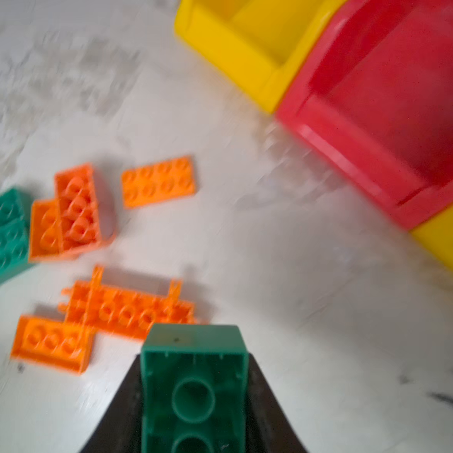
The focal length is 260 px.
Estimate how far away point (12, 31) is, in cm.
30.5
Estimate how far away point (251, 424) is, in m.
0.07
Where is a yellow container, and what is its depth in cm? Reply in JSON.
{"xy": [221, 23], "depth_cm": 20.8}
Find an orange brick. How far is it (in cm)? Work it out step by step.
Location: (164, 181)
Opposite edges: (122, 190), (193, 174)
Span in the image = √((193 - 122)² + (190 - 174)²) = 73 px
True span ≈ 6.2 cm
Distance = focal length × true span / span in the image = 260 × 6.2 / 73 = 22.1 cm
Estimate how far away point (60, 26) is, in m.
0.29
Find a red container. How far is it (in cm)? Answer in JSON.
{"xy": [427, 92], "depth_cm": 21.2}
